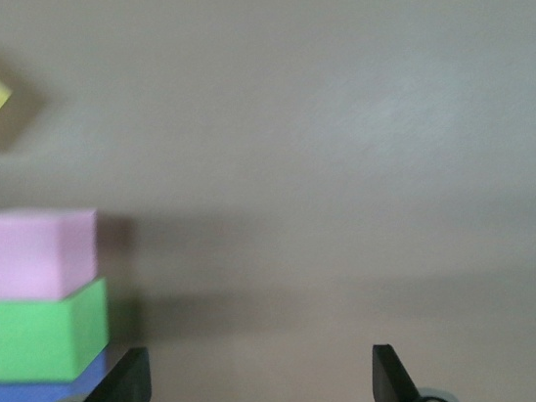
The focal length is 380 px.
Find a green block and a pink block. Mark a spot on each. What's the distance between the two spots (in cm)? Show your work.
Green block: at (41, 340), depth: about 25.7 cm
Pink block: at (32, 254), depth: about 25.0 cm
Gap across the image: about 6.0 cm
Depth gap = 25.7 - 25.0 = 0.7 cm
Distance = sqrt(gap across the image^2 + depth gap^2) = sqrt(6.0^2 + 0.7^2) = 6.0 cm
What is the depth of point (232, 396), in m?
0.340
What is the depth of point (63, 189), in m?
0.312
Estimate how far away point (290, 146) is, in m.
0.319
